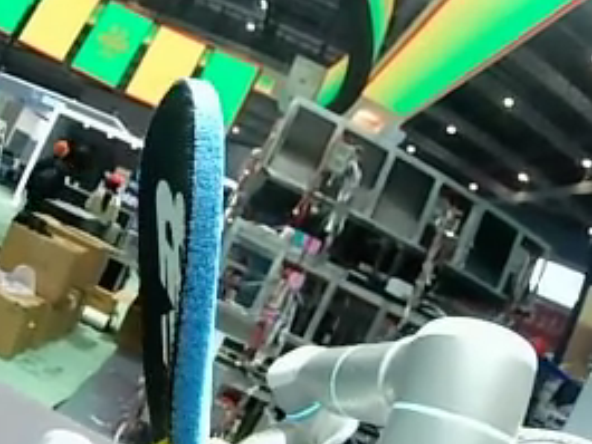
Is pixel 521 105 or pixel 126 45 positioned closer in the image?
pixel 521 105

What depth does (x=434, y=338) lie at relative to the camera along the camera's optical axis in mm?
382

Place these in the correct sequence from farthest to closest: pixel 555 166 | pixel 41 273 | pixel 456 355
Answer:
1. pixel 555 166
2. pixel 41 273
3. pixel 456 355

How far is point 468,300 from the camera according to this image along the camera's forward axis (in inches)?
106.81

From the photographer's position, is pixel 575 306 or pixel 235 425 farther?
pixel 575 306

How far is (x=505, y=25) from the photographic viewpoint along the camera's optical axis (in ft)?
14.379

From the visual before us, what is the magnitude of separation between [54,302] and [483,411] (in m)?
3.164

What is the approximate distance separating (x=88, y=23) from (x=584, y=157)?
7557mm

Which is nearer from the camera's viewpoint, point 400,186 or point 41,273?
point 400,186

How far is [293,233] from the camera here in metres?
2.457

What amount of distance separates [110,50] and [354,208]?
564.4 cm

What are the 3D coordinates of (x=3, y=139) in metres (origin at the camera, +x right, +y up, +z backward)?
(-4.273, 1.346, -6.007)

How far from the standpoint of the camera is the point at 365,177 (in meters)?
2.445

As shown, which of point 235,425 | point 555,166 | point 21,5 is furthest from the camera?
point 555,166

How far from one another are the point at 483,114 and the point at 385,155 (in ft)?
16.012

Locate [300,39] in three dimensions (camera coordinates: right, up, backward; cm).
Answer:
(14.5, 282.6, -694.4)

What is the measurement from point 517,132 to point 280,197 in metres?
5.398

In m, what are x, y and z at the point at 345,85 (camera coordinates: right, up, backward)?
(0.698, 1.834, -6.200)

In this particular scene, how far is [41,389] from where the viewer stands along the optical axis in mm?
2419

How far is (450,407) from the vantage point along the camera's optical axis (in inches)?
13.37

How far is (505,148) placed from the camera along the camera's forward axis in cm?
696.3

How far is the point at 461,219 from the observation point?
99.01 inches

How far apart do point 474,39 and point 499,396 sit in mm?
5295
